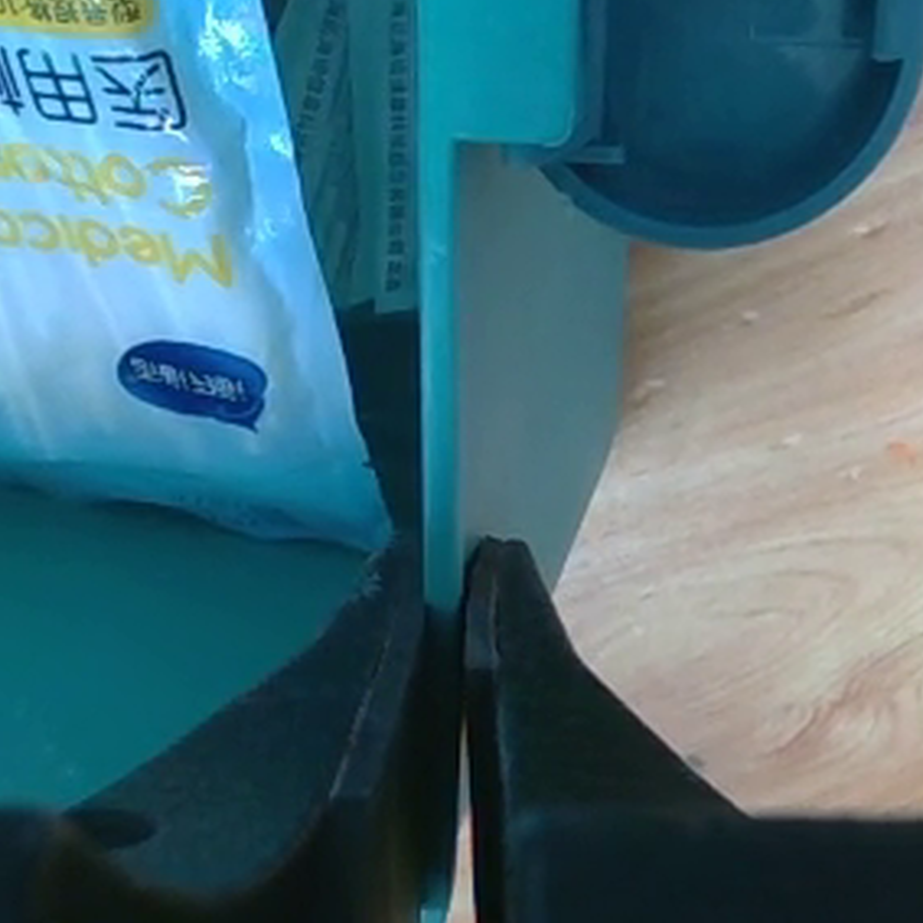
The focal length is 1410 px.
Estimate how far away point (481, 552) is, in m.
0.13
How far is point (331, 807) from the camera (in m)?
0.08
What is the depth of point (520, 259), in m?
0.13
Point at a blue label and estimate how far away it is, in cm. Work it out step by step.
Pixel: (184, 376)
Endpoints: (122, 365), (263, 395)
Size in the image = sqrt((263 - 122)^2 + (395 - 365)^2) = 144 px
Real size: about 2.0 cm
Depth = focal length * real size / size in the image = 1410 * 2.0 / 144 = 19.6 cm
